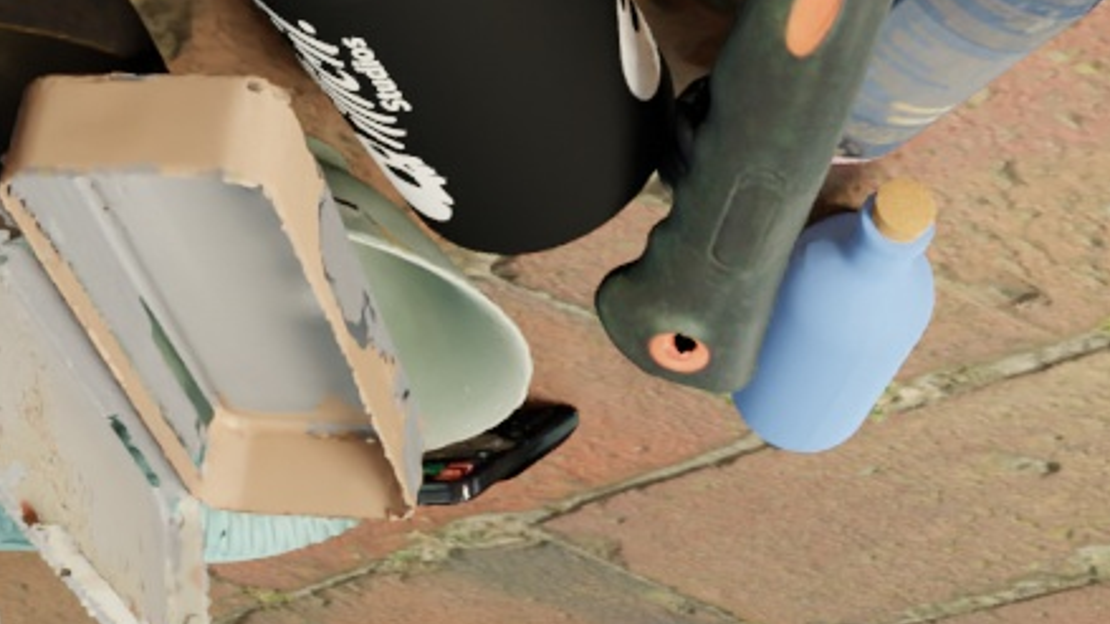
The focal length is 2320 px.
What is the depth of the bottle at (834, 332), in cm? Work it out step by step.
Edges: (906, 179), (793, 452)
True size ~ 9.2 cm
Size in pixels = sqrt((906 - 793)**2 + (452 - 179)**2) = 295 px
Depth = focal length * true size / size in pixels = 2320 * 9.2 / 295 = 72.4 cm
